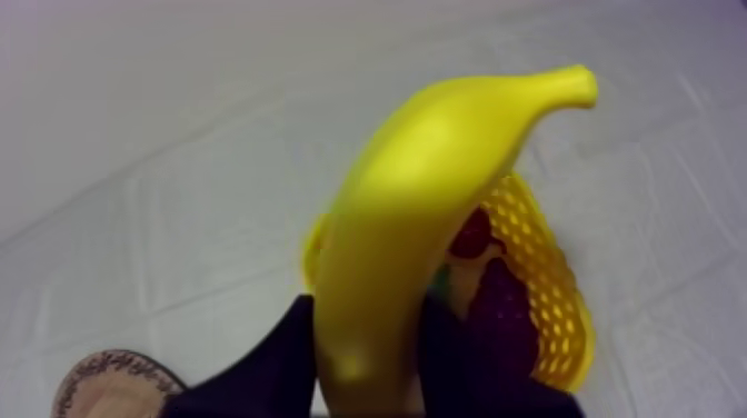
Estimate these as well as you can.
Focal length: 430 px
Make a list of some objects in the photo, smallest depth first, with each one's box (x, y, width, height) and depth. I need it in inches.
- yellow plastic basket: [481, 173, 114, 218]; 12.2 in
- red toy fruit: [449, 208, 42, 51]; 14.3 in
- patterned plate: [51, 350, 135, 68]; 16.1 in

